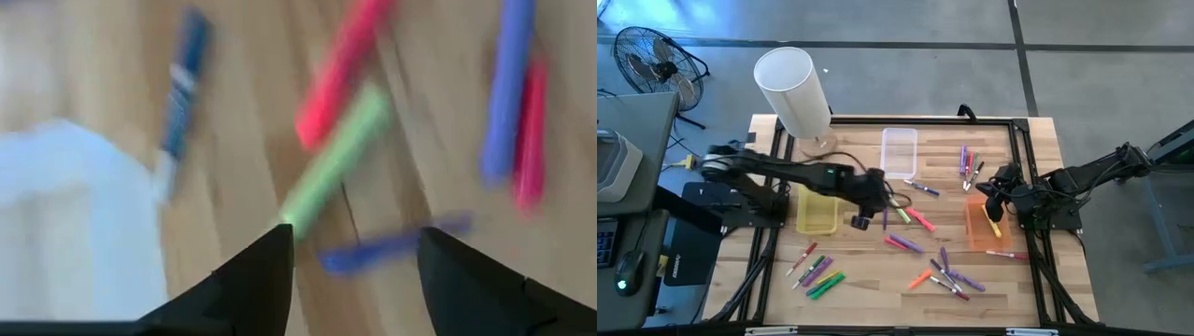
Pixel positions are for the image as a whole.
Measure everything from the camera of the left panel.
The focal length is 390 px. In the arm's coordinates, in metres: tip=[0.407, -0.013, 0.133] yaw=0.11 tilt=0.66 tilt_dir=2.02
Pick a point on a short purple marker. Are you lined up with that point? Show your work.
Short purple marker: pixel (392, 246)
Spot straight below the gripper: (399, 267)
Offset right in the picture ≈ -0.003 m
Offset up in the picture ≈ 0.011 m
Picture right, in the arm's axes = (cos(yaw), sin(yaw)) = (cos(0.11), sin(0.11)) = (0.994, 0.110)
Picture up, in the arm's axes = (-sin(yaw), cos(yaw)) = (-0.110, 0.994)
Move = offset right × picture right + offset up × picture up = -0.003 × (0.994, 0.110) + 0.011 × (-0.110, 0.994) = (-0.004, 0.011) m
Goal = tip + move = (0.407, -0.013) + (-0.004, 0.011) = (0.403, -0.002) m
Distance to move = √((-0.004)² + 0.011²) = 0.012 m
Lined up (within 0.02 m)? 0.012 < 0.02, so yes
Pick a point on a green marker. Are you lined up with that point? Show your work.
Green marker: pixel (331, 163)
Spot straight below the gripper: (399, 267)
Offset right in the picture ≈ -0.034 m
Offset up in the picture ≈ 0.058 m
Picture right, in the arm's axes = (cos(yaw), sin(yaw)) = (cos(0.11), sin(0.11)) = (0.994, 0.110)
Picture up, in the arm's axes = (-sin(yaw), cos(yaw)) = (-0.110, 0.994)
Move = offset right × picture right + offset up × picture up = -0.034 × (0.994, 0.110) + 0.058 × (-0.110, 0.994) = (-0.040, 0.054) m
Goal = tip + move = (0.407, -0.013) + (-0.040, 0.054) = (0.367, 0.041) m
Distance to move = √((-0.040)² + 0.054²) = 0.067 m
Lined up (within 0.02 m)? 0.067 ≥ 0.02, so no
